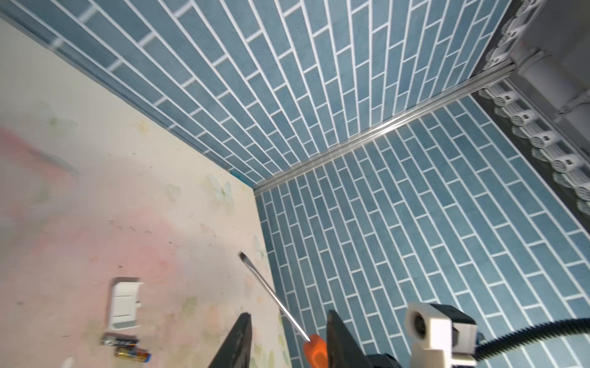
Question: Depth to the spot at pixel x=320, y=340, please.
A: 42 mm B: 188 mm C: 397 mm D: 89 mm
Answer: B: 188 mm

Question: Give me the range from the camera to the spot at pixel x=508, y=88.
A: 1349 mm B: 646 mm
Answer: B: 646 mm

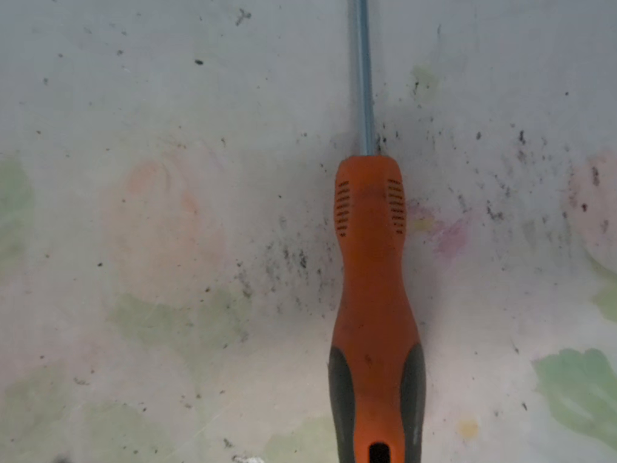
Question: Depth to the spot at pixel x=500, y=139, please.
A: 132 mm B: 56 mm C: 86 mm
Answer: A: 132 mm

Question: Give me the range from the camera to the spot at pixel x=241, y=414.
A: 74 mm B: 154 mm C: 107 mm
Answer: B: 154 mm

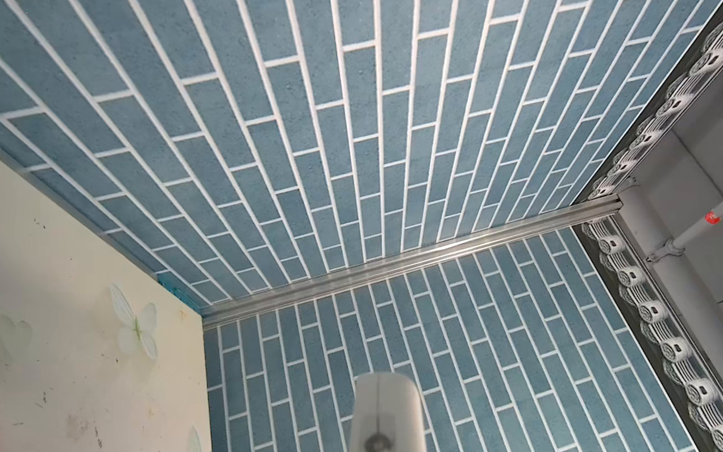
Question: Depth to the spot at pixel x=467, y=305, please.
A: 373 mm B: 178 mm C: 780 mm
Answer: C: 780 mm

Question: Give me the range from the camera to the spot at pixel x=326, y=144.
A: 876 mm B: 518 mm C: 2504 mm D: 1481 mm
Answer: B: 518 mm

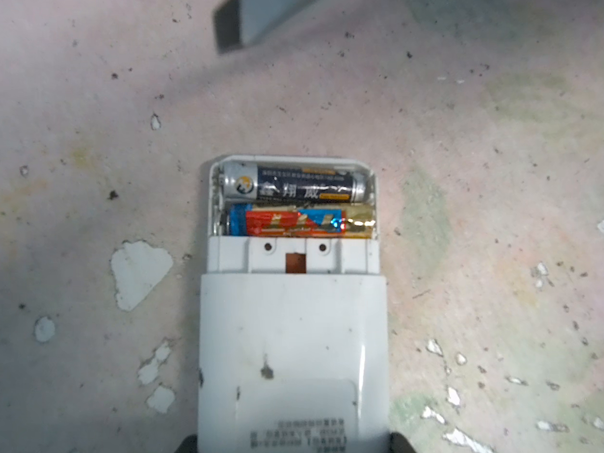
Question: Depth to the spot at pixel x=460, y=63, please.
A: 27 mm B: 59 mm C: 129 mm
Answer: C: 129 mm

Question: Give me the range from the camera to the spot at pixel x=194, y=323.
A: 99 mm B: 152 mm
Answer: A: 99 mm

